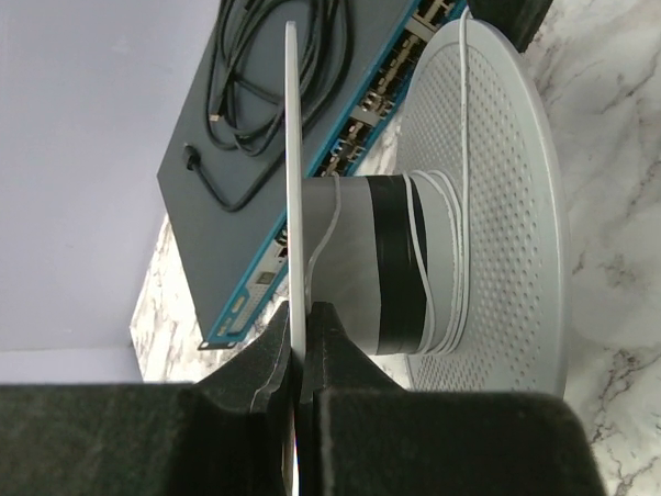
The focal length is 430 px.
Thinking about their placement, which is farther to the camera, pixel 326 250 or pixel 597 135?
pixel 597 135

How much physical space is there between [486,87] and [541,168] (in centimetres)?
4.6

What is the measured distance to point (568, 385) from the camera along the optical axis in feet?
0.727

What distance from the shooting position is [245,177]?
41.0 cm

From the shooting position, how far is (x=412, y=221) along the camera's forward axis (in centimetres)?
16.4

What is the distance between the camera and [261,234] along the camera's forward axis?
1.242 ft

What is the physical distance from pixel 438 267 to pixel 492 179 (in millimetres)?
37

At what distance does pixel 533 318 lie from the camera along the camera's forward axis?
116 mm

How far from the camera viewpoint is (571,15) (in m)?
0.236

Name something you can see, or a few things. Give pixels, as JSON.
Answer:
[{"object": "thin white wire", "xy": [415, 238]}]

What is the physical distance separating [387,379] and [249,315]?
1.234ft

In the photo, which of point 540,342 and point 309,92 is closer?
point 540,342

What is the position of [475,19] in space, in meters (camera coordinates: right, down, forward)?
(0.051, -0.080, 0.151)

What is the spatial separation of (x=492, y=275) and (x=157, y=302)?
650 millimetres

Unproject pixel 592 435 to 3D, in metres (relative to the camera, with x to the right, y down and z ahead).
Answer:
(0.128, 0.092, 0.206)

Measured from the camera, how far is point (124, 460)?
31 mm

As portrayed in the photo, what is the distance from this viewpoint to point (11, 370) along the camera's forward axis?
0.683m

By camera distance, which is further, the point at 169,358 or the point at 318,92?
the point at 169,358
